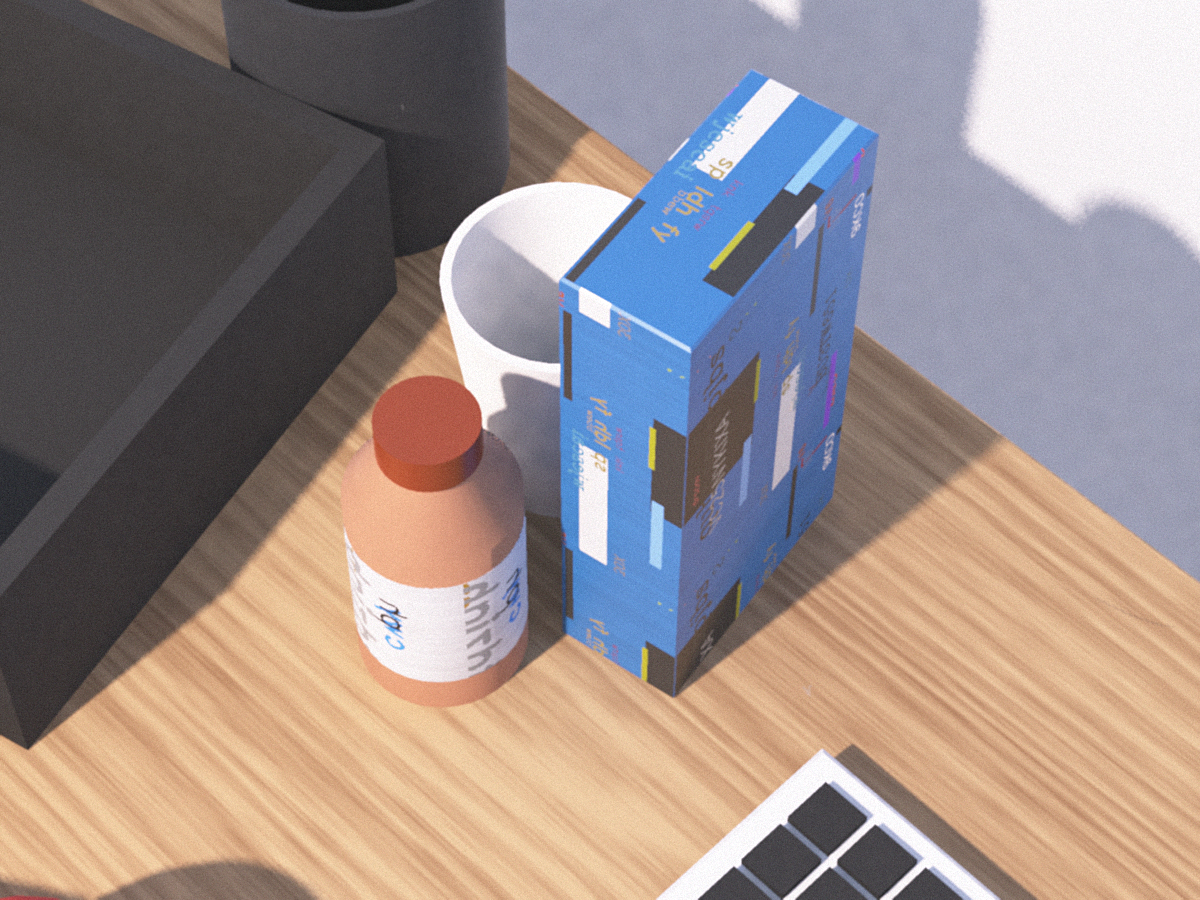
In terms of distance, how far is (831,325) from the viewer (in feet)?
2.594

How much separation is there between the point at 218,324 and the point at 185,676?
10.7 cm

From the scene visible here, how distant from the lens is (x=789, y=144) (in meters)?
0.740

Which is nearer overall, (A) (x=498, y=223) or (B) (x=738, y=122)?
(B) (x=738, y=122)

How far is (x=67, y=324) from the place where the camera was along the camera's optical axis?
917 mm

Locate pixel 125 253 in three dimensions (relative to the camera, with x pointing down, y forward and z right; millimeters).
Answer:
(-65, 934, -157)

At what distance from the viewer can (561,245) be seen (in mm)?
854

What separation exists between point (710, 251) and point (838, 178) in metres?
0.042

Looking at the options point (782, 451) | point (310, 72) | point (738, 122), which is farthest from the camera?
point (310, 72)

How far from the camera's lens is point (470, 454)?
0.760 metres

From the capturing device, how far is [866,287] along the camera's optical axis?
4.522 feet

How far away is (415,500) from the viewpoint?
0.767 m

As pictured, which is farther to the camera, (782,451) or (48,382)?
(48,382)

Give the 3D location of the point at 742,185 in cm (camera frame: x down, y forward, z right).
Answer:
(-6.9, 73.1, 3.7)

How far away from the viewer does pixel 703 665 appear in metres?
0.847

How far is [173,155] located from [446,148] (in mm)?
92

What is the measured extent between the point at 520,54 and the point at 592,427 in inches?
30.03

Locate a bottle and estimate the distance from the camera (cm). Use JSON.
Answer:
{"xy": [436, 547], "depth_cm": 77.3}
